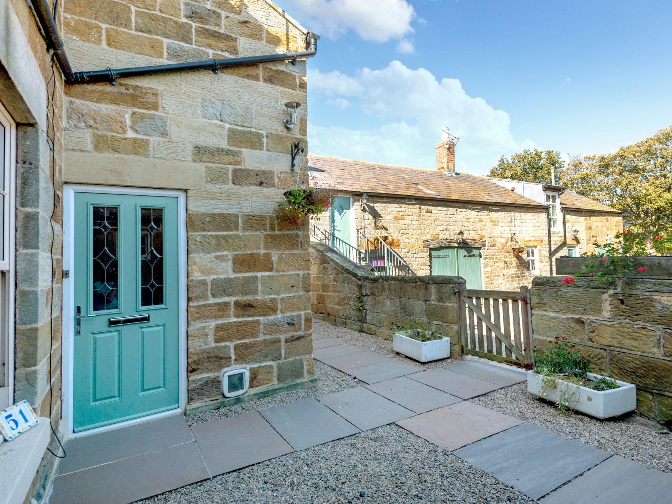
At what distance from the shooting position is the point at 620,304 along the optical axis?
3.20m

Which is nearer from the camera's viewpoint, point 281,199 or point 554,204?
point 281,199

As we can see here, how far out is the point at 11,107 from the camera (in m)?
1.73

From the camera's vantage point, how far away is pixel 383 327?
254 inches

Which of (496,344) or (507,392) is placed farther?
(496,344)

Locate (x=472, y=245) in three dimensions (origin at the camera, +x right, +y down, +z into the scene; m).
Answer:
(4.95, -0.24, 13.00)

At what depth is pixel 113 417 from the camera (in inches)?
113

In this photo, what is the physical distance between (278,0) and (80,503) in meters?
4.79

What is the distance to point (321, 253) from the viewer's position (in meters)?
7.90

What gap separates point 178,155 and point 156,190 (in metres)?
0.37

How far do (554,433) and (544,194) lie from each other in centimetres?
1464

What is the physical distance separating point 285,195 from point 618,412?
3507 millimetres

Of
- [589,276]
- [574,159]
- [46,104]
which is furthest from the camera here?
[574,159]

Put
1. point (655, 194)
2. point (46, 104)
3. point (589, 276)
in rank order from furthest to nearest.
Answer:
point (655, 194) > point (589, 276) > point (46, 104)

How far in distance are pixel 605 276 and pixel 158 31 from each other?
15.1 ft

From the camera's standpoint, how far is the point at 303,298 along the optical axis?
3807 mm

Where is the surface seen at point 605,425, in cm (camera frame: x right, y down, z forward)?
(219, 142, 296)

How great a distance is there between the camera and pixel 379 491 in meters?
2.15

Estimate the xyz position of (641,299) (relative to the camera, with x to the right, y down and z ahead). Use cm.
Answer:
(257, 40, 307)

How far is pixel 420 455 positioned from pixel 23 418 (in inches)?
96.0

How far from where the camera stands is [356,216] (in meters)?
10.7

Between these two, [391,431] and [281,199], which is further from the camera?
[281,199]

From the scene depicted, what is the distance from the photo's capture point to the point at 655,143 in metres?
21.5
